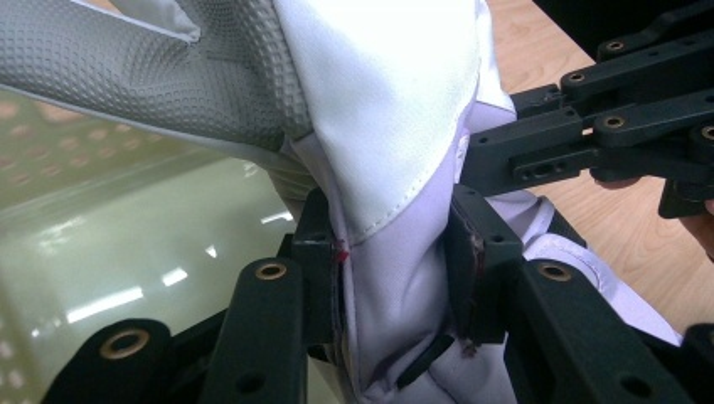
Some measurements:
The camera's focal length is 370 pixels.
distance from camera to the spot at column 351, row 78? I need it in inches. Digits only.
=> 2.6
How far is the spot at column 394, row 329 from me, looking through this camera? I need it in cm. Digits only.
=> 8.3
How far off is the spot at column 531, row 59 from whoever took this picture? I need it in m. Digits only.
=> 0.449
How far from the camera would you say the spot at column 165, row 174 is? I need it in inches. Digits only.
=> 9.7
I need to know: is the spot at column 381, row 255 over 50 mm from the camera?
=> yes
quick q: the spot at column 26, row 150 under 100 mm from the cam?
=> no
